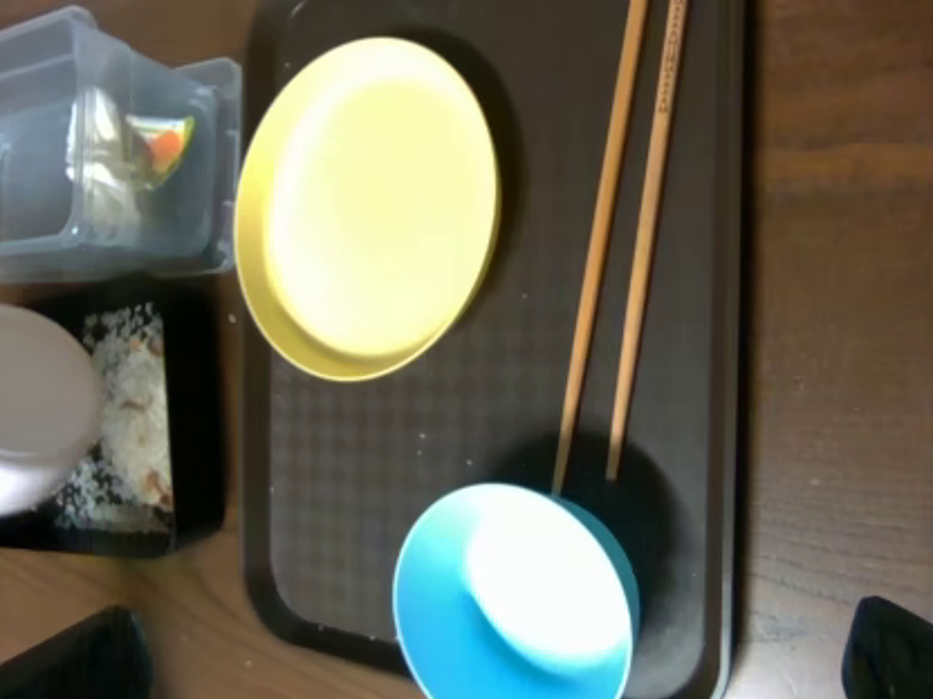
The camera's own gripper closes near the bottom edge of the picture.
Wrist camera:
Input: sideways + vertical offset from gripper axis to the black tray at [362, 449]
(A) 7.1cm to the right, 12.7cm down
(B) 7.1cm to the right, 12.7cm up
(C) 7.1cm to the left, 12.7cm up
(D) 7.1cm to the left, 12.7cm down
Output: (D)
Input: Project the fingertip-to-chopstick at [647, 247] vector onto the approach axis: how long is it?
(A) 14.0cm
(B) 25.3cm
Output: (B)
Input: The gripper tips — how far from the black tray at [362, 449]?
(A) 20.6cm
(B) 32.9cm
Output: (B)
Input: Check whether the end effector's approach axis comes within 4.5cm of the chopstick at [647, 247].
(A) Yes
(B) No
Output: (B)
